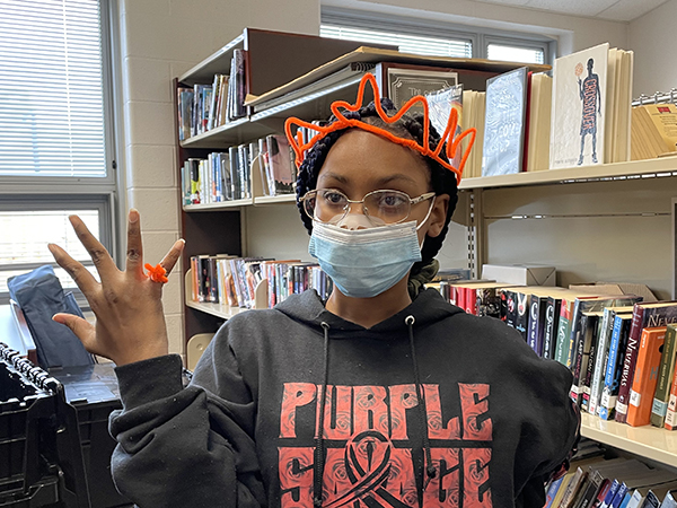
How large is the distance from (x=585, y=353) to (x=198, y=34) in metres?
2.94

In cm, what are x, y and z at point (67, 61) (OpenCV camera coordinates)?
(-153, -108, 363)

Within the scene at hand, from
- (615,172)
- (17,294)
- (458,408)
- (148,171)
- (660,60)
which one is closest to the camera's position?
(458,408)

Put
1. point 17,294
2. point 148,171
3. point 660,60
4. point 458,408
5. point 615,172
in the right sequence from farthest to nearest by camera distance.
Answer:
point 660,60
point 148,171
point 17,294
point 615,172
point 458,408

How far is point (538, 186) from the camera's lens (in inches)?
69.9

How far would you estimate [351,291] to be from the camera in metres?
1.00

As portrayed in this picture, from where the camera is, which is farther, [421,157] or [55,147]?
[55,147]

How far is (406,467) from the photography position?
35.3 inches

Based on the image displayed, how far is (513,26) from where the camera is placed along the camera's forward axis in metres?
4.90

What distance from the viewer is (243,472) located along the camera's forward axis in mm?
897

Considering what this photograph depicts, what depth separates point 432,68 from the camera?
1.76 meters

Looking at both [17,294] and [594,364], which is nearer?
[594,364]

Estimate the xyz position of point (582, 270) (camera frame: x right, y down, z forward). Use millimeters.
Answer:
(646, 43, 1691)

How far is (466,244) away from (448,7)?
125 inches

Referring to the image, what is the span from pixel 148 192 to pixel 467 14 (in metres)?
2.68

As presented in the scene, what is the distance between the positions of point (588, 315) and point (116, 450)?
0.97 metres

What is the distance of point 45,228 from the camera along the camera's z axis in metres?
3.62

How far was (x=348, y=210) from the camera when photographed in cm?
98

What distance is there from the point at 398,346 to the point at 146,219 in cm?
276

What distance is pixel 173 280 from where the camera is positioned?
3575mm

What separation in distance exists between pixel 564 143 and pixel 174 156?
2639 mm

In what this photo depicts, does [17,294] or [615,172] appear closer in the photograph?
[615,172]

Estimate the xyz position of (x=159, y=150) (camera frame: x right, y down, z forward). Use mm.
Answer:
(-981, -567, 3530)
